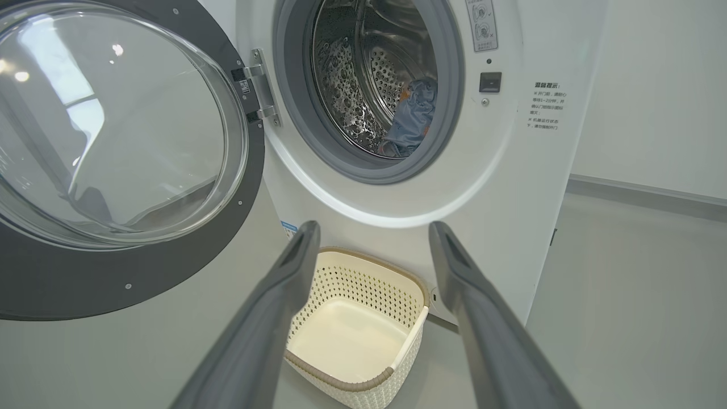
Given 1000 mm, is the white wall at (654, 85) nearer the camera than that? yes
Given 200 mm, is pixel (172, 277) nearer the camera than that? no
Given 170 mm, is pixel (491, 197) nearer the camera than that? no
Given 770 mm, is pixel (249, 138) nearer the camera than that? yes
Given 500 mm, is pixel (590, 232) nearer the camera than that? no
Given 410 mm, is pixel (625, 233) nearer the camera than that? no
